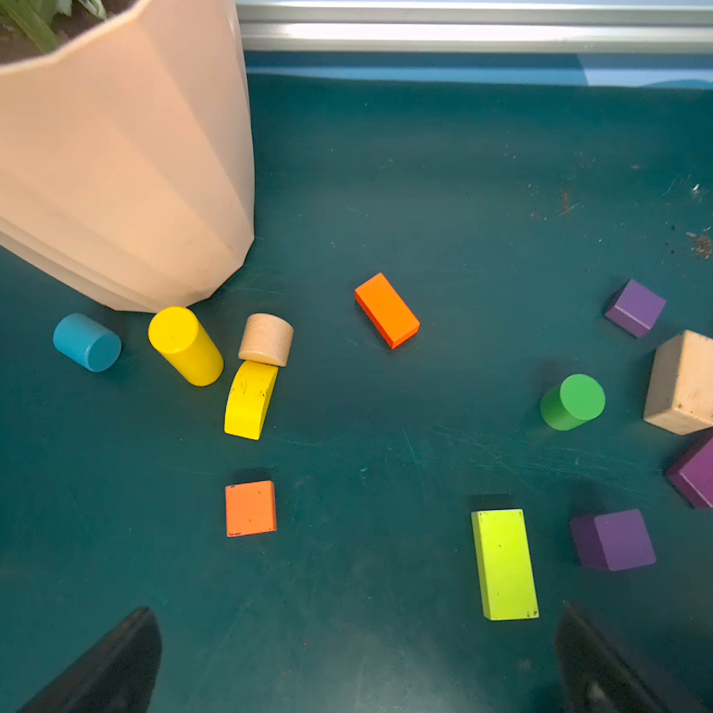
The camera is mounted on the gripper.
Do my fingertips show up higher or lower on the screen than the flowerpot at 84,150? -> Lower.
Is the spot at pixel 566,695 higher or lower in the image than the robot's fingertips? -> Lower.
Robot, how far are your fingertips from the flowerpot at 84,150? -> 188 mm.
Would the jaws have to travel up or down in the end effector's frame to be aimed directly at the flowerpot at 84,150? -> Up.
